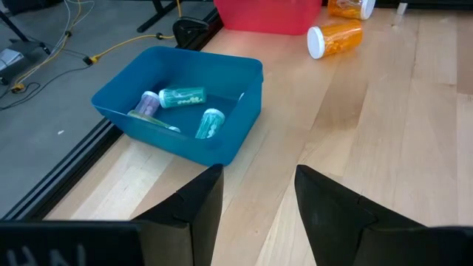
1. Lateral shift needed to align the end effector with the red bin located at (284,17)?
6.6 cm right
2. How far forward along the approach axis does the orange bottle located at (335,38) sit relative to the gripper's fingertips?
27.5 cm
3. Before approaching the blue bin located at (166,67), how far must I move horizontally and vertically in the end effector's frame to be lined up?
12.0 cm left, then 2.9 cm up
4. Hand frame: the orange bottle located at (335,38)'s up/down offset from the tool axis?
7.0 cm up
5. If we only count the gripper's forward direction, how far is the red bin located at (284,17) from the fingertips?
34.4 cm
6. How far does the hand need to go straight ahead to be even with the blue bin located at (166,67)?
27.7 cm
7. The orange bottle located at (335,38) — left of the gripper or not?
no
